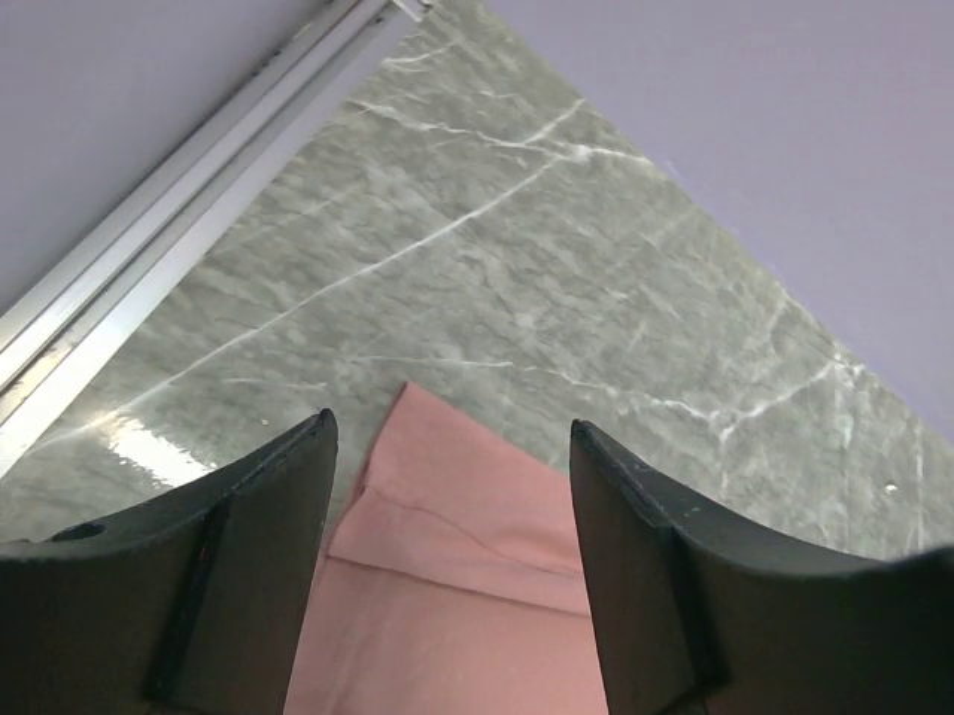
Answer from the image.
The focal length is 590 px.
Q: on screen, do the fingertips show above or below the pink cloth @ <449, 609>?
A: Above.
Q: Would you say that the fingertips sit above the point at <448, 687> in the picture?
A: Yep.
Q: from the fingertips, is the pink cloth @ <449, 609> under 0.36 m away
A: Yep.
